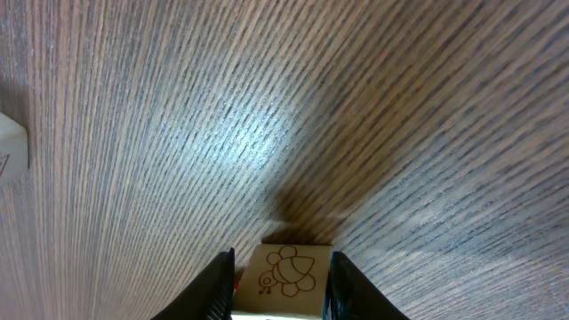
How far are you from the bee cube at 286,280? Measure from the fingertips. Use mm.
5 mm
